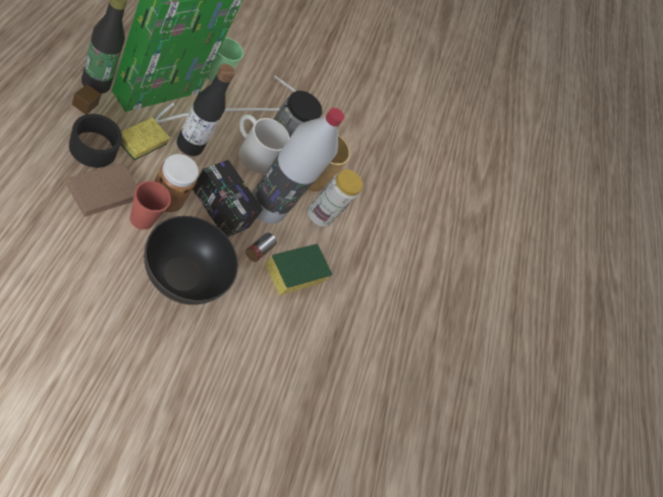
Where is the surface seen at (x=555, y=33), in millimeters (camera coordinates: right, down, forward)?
(805, -777, 2364)

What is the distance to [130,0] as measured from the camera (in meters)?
1.45

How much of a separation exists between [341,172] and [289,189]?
129 mm

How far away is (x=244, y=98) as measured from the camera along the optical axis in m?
1.48

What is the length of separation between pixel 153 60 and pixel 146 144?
16.2 centimetres

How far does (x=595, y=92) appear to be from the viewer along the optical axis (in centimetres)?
228.9

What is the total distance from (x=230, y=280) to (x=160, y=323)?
14.7 cm

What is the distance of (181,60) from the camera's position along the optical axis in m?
1.26

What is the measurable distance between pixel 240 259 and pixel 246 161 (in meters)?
0.23

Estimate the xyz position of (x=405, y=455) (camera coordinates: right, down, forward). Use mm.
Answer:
(142, 396, 1231)

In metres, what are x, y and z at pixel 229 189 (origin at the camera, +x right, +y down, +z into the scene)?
(-0.198, -0.114, 1.234)

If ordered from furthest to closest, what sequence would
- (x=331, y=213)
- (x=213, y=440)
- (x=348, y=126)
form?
(x=348, y=126) > (x=331, y=213) > (x=213, y=440)

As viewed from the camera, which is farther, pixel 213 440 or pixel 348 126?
pixel 348 126

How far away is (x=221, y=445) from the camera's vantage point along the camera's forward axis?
1067mm

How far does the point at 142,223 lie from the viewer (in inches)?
45.75

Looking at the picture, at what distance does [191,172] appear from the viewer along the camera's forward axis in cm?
117.2

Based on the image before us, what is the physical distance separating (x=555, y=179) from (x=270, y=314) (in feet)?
3.55

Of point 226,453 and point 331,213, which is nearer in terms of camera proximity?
point 226,453

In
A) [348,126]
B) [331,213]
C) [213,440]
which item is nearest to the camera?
[213,440]

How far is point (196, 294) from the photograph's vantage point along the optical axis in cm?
116.7

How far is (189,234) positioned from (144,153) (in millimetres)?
205

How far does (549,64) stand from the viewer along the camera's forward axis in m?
2.23
